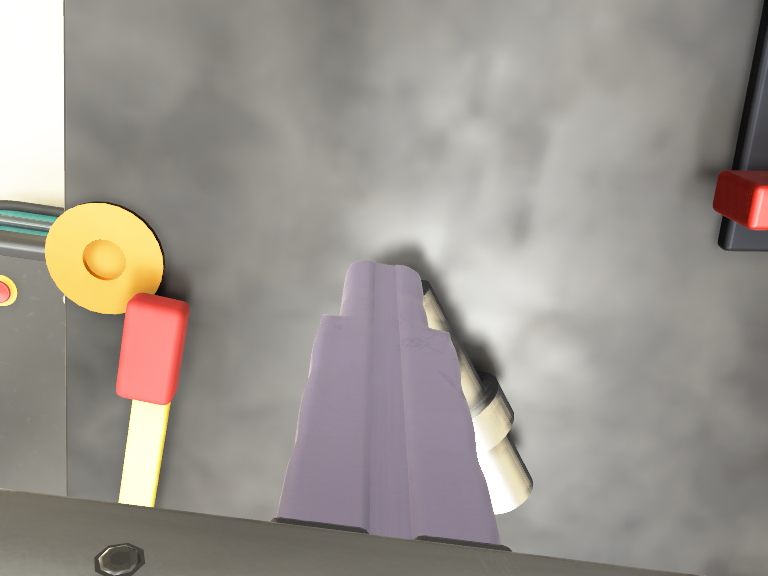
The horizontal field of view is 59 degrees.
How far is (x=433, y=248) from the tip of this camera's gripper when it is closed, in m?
0.114

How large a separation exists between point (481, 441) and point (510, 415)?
2.1 cm

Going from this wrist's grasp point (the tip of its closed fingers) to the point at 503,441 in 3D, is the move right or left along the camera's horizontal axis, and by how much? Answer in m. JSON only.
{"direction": "right", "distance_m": 0.057}

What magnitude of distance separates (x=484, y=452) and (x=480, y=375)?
3.9cm

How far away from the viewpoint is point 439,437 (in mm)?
118

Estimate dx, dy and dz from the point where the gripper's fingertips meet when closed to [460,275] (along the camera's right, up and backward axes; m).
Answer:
(0.037, 0.010, -0.114)

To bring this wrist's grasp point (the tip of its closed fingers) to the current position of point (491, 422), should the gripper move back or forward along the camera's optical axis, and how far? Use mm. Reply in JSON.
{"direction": "forward", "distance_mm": 96}

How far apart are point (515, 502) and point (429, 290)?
112 millimetres

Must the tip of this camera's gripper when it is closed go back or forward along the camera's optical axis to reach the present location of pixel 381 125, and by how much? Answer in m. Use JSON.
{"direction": "forward", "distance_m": 0.090}

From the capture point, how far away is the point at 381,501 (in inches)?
3.95

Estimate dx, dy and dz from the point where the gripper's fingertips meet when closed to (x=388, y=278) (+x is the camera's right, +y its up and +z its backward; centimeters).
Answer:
(0.3, 0.6, 1.6)

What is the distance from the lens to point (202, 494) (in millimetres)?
365

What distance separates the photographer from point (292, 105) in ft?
0.968

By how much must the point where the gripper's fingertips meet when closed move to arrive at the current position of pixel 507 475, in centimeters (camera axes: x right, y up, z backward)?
(5.9, -8.4, -11.1)

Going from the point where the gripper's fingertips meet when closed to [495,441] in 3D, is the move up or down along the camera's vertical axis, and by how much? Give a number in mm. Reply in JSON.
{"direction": "down", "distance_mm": 65}

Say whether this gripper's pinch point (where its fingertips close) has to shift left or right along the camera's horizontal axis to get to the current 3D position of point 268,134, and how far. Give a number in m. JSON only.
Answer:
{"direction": "left", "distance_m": 0.049}

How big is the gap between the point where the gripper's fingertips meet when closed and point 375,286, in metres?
0.024

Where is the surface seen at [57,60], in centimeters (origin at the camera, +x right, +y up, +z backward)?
(-53.4, 37.2, -112.2)

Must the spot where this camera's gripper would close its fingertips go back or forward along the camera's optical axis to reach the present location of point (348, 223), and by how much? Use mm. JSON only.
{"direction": "forward", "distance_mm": 105}

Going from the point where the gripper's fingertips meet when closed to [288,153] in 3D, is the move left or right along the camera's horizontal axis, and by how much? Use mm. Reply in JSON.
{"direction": "left", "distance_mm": 41}
